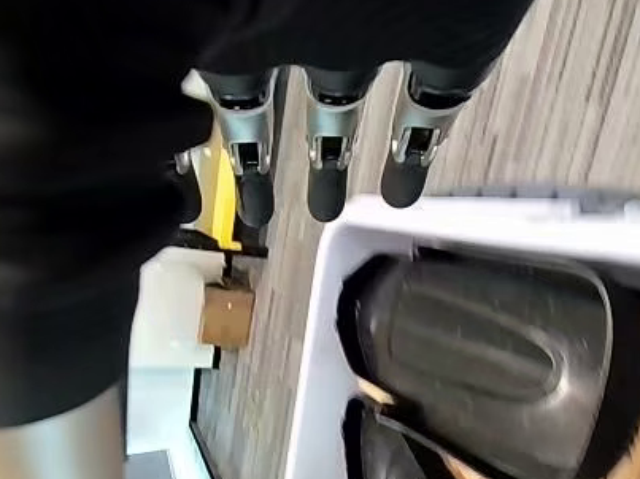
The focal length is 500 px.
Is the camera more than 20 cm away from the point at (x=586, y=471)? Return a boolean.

True

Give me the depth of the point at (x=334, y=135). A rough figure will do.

I'd say 15 cm.

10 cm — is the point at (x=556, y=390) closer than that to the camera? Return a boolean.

False

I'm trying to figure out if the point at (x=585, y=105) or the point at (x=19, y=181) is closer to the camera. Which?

The nearer one is the point at (x=19, y=181).

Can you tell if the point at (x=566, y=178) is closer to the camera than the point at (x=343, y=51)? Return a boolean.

False

